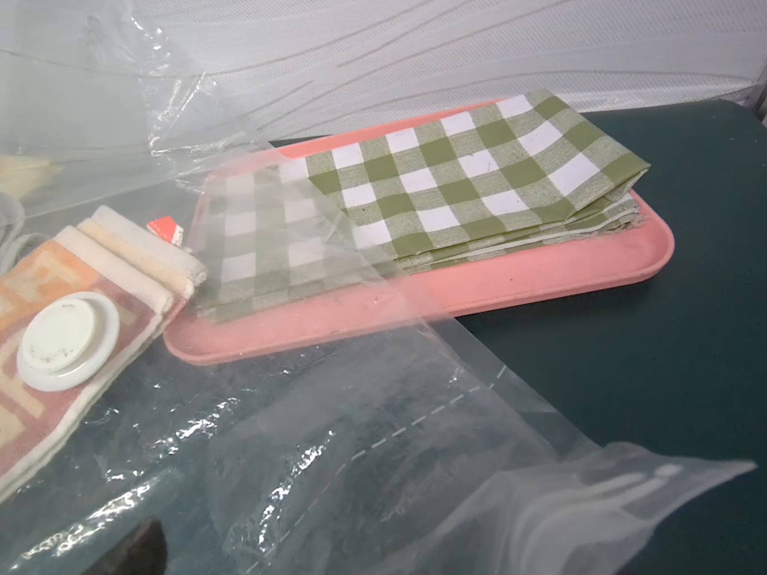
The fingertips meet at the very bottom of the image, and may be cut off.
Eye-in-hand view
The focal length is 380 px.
Measured at the fingertips, my distance to the round white valve is 20.3 centimetres.
